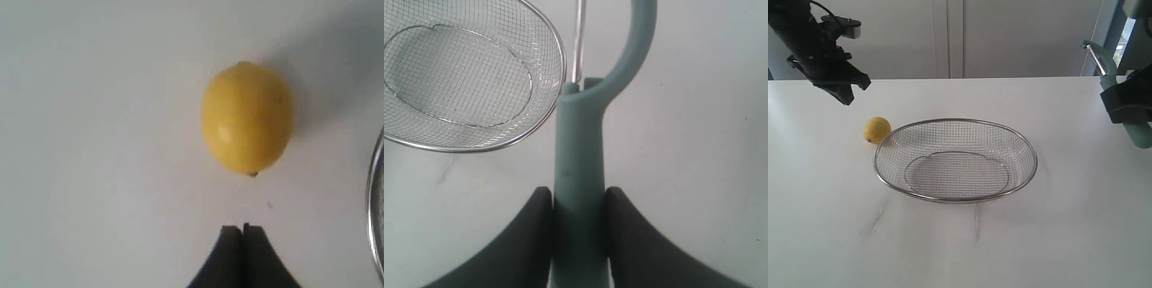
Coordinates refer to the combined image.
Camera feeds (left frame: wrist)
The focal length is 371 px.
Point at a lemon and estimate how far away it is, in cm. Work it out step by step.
Pixel: (247, 118)
Edge pixels: (247, 62), (247, 175)
Span in pixels = 175 - 62 = 113 px
True span: about 6.7 cm
Depth = focal length * true span / span in pixels = 371 * 6.7 / 113 = 22.0 cm
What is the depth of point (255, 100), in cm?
20.5
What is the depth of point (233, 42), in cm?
25.9
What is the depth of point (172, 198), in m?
0.263
